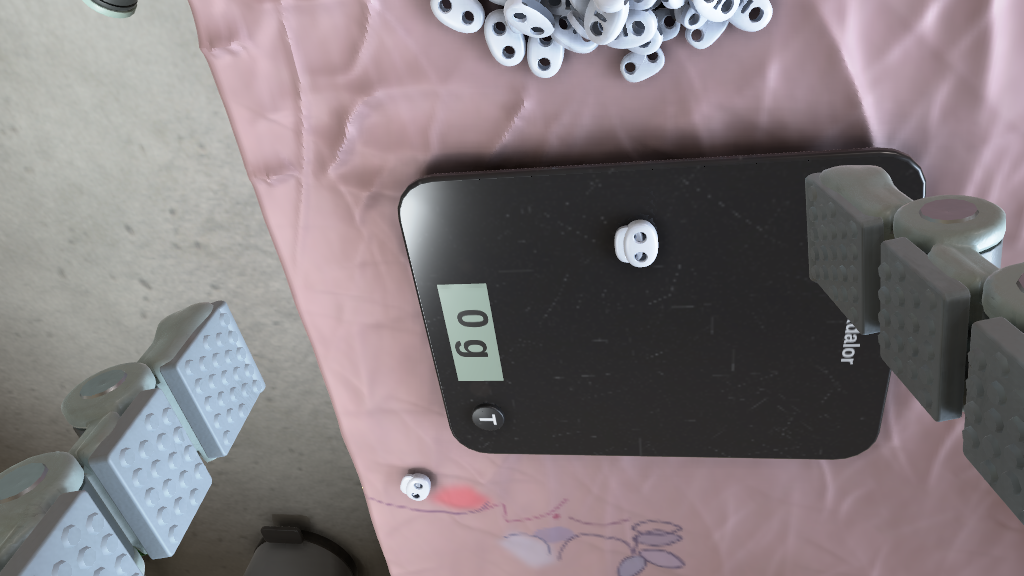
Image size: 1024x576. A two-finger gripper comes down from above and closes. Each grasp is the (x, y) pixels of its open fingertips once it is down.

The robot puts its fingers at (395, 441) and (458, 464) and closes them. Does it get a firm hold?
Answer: No

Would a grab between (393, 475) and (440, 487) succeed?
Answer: Yes

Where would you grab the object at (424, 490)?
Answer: [[386, 473], [447, 492]]

